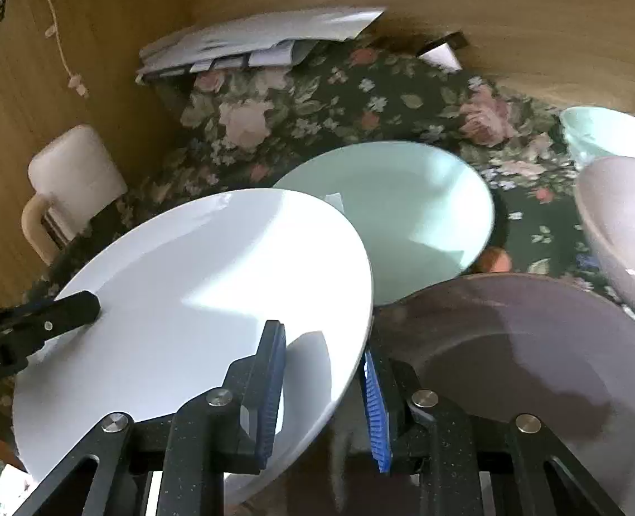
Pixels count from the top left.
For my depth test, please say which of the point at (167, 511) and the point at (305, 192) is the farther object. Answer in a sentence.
The point at (305, 192) is deeper.
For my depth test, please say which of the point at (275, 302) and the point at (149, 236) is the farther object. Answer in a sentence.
The point at (149, 236) is deeper.
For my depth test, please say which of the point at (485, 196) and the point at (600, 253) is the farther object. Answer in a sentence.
The point at (485, 196) is deeper.
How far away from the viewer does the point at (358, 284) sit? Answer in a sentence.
Its depth is about 12.6 cm.
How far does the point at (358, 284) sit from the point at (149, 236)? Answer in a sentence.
It's about 15.4 cm.
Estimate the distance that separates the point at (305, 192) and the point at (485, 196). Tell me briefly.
15.5 cm
